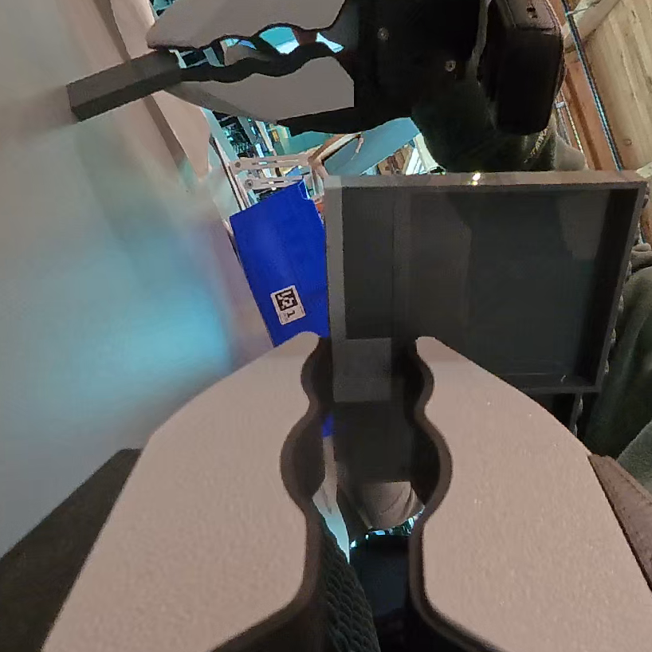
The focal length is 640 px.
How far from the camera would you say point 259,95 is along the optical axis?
321mm

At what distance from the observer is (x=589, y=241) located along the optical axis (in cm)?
12.8

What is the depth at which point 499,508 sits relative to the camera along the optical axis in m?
0.081

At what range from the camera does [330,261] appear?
0.427 ft

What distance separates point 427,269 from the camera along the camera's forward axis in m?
0.133

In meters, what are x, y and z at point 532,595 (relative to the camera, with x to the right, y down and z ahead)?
(0.024, 0.031, 0.068)

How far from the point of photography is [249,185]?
1.287 m

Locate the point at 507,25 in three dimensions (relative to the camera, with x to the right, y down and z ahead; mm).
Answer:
(73, -113, 257)

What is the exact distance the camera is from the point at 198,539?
0.256ft

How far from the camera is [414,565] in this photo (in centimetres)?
7.4

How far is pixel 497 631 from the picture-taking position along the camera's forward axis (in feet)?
0.211
